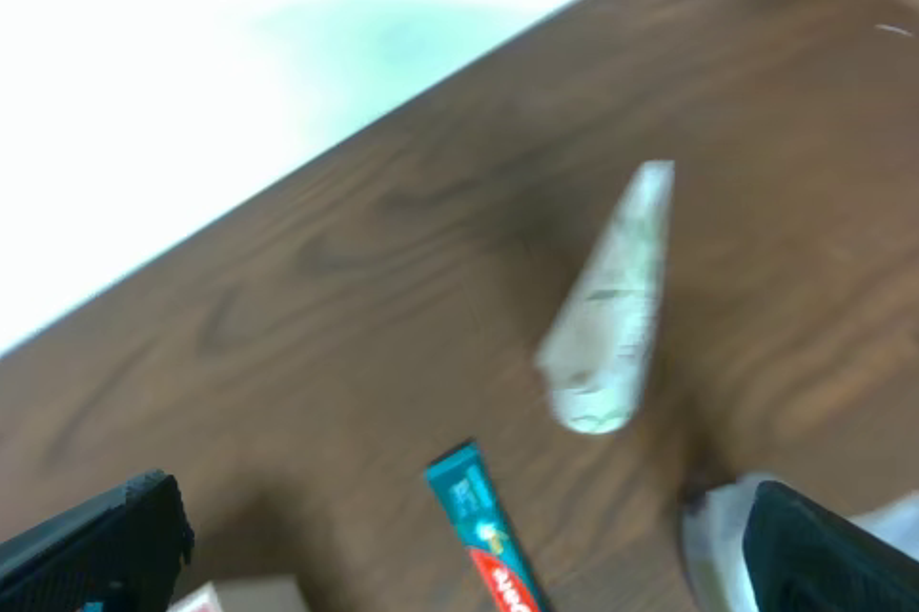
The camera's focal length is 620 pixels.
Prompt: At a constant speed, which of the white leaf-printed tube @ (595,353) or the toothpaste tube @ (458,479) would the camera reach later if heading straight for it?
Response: The toothpaste tube.

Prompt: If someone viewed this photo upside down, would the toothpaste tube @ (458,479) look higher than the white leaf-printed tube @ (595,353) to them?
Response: Yes.

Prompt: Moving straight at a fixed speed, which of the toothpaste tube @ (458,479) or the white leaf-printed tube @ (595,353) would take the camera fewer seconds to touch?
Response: The white leaf-printed tube.

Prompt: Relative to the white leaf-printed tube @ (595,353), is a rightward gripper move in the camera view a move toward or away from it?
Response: Toward.

